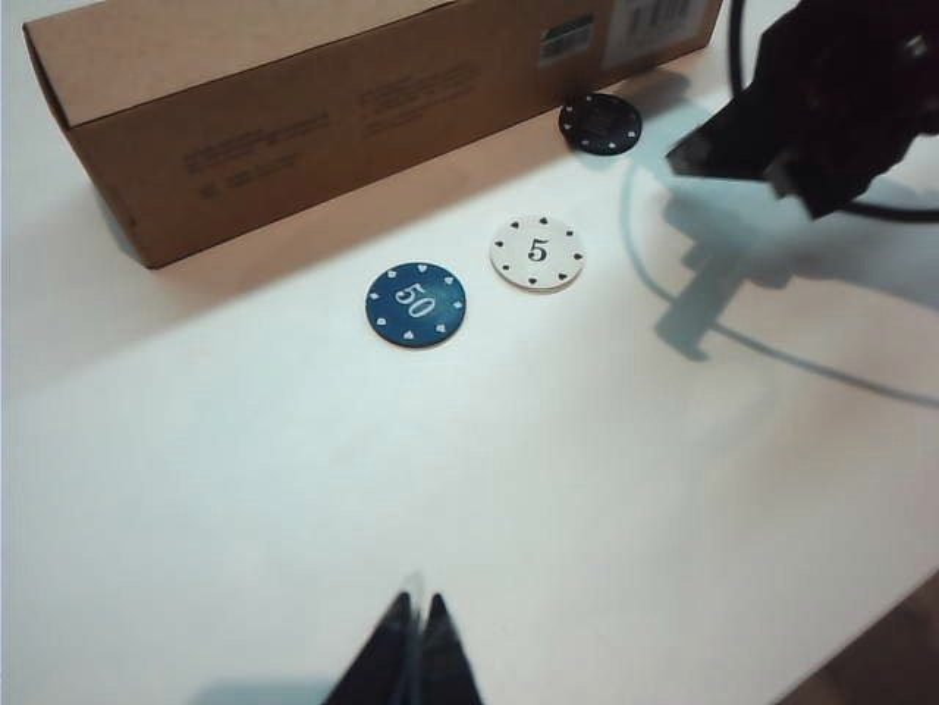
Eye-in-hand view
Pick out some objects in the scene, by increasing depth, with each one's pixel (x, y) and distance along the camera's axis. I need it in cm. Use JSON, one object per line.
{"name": "brown cardboard box", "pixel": [200, 125], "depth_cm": 22.6}
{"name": "blue poker chip", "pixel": [410, 304], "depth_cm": 25.3}
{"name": "white poker chip", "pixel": [536, 253], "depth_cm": 26.9}
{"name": "black poker chip", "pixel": [597, 124], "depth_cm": 30.9}

